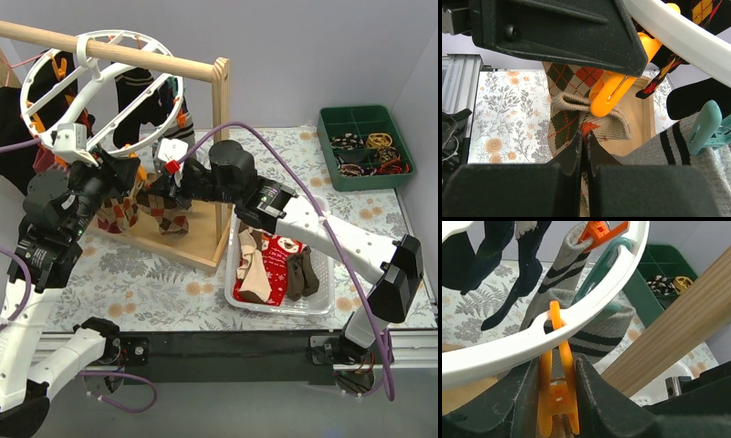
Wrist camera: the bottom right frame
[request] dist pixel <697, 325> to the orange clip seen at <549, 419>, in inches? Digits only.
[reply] 6.8
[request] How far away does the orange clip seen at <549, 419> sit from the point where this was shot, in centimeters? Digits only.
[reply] 14.2
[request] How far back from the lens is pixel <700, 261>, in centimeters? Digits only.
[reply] 97.4
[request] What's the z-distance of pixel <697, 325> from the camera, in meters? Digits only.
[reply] 0.268
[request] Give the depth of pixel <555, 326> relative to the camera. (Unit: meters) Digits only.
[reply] 0.127
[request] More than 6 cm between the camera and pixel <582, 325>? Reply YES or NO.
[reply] YES
